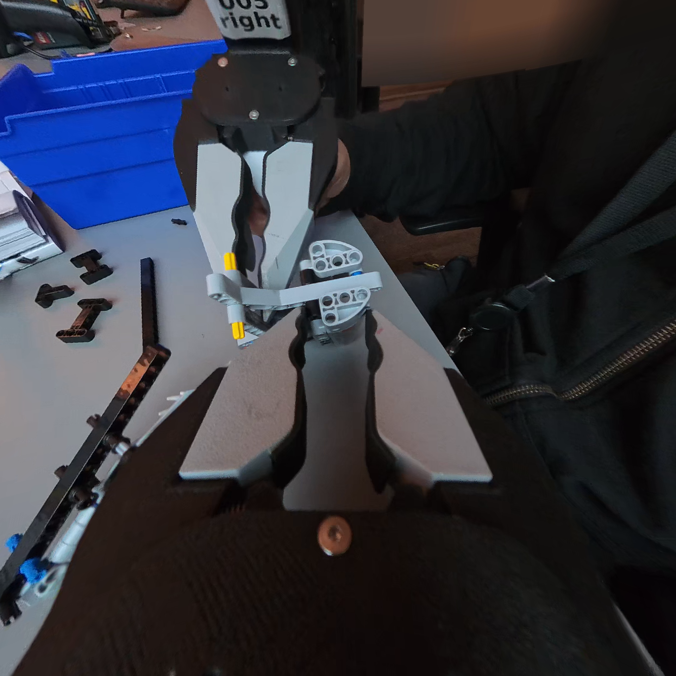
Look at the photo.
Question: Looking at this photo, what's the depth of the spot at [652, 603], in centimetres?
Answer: 14.7 cm

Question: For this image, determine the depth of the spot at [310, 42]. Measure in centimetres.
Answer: 81.6 cm

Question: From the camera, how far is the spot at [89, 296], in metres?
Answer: 0.250 m

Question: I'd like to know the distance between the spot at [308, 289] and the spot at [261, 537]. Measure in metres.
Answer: 0.103 m

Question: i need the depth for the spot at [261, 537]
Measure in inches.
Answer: 2.0 in

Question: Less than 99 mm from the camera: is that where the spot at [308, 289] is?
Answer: no

